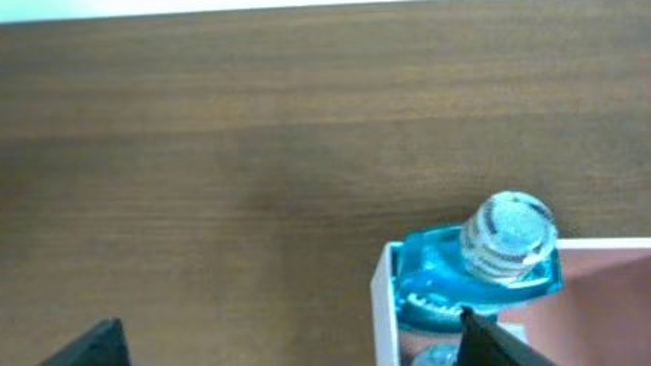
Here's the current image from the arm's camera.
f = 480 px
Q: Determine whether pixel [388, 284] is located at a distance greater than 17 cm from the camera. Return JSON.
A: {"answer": true}
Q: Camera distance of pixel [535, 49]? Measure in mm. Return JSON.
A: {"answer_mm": 468}
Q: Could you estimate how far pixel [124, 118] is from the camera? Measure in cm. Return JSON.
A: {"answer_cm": 43.3}
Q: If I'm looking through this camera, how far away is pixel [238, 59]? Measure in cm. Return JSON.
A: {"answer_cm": 46.3}
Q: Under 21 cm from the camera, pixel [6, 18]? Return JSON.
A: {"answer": false}
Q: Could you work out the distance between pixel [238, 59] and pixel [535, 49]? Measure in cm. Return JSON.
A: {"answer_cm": 28.8}
